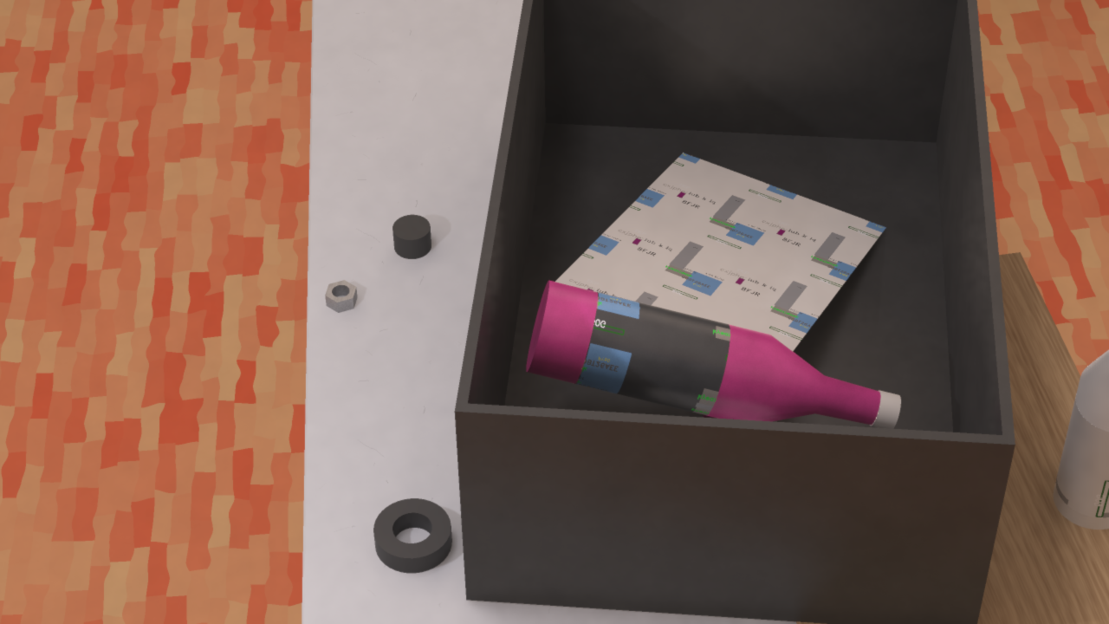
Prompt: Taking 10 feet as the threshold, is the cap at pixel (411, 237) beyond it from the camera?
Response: no

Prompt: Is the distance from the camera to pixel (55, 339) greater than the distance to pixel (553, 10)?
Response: yes

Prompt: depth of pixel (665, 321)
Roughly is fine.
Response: ~6 feet

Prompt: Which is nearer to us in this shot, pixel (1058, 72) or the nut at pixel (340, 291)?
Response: the nut at pixel (340, 291)

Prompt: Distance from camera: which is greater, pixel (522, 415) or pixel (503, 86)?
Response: pixel (503, 86)

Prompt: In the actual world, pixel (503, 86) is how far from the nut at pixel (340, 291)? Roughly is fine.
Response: ~1 foot

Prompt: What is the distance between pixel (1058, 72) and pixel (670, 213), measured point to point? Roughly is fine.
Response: ~5 feet

